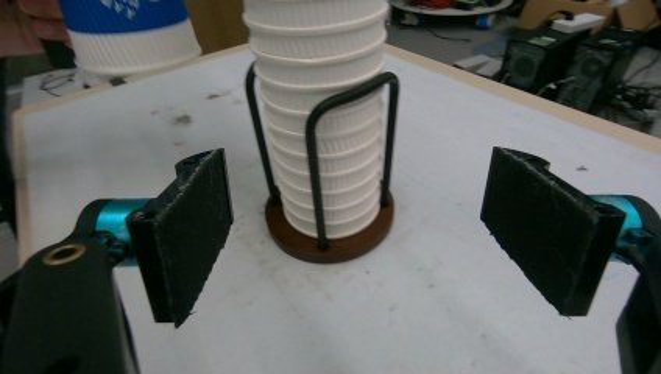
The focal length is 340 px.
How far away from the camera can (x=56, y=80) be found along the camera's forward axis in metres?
2.07

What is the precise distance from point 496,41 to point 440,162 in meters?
2.60

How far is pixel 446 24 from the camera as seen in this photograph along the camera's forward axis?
2811 millimetres

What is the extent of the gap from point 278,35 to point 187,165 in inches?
3.93

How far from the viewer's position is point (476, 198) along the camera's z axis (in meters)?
0.29

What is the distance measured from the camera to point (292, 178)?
0.741 feet

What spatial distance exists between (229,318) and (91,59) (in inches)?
7.20

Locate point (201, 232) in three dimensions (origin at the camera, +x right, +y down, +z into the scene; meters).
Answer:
(-0.032, 0.012, 0.084)

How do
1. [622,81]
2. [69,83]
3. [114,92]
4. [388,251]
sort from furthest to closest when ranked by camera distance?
[69,83] → [622,81] → [114,92] → [388,251]

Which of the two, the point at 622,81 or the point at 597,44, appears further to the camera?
the point at 622,81

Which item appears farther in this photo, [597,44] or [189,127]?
[597,44]

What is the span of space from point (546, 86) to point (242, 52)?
54.69 inches

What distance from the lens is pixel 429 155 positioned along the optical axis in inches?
13.57

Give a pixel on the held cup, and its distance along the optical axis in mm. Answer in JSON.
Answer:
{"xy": [128, 30], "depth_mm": 195}

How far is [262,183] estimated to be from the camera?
1.067ft

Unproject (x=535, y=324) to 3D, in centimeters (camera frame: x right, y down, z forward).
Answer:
(12.7, 8.6, 20.8)

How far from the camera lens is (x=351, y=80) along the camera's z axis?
0.579 ft

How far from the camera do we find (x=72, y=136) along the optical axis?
417 millimetres
